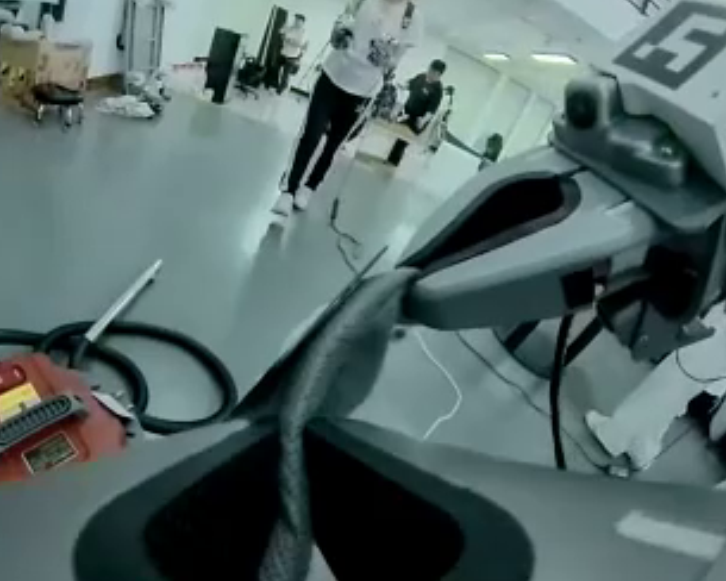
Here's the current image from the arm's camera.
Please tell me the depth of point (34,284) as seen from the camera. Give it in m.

0.872

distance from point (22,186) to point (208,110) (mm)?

2440

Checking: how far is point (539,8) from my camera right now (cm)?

340.0

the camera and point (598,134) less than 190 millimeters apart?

yes

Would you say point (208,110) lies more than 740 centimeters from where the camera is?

no

